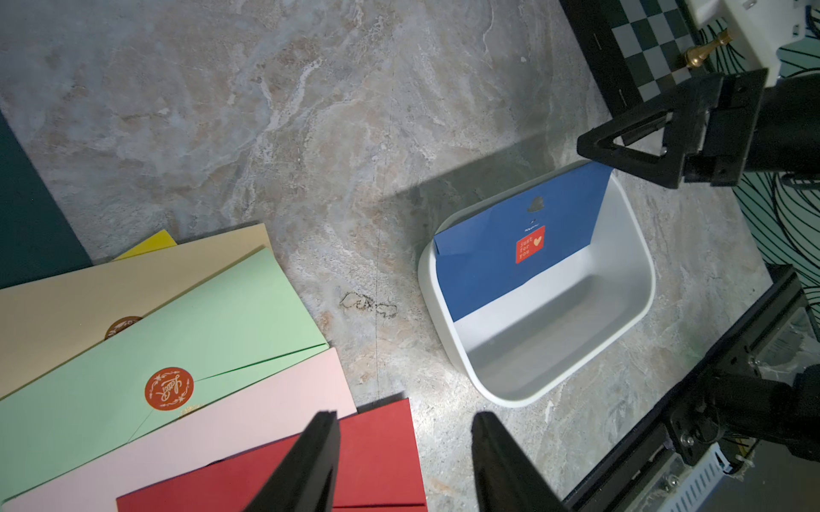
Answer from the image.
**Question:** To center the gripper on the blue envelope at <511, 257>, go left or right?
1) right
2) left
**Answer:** 1)

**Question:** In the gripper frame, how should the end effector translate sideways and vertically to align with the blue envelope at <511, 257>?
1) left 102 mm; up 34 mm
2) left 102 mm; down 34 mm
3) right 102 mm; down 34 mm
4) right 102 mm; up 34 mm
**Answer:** 3)

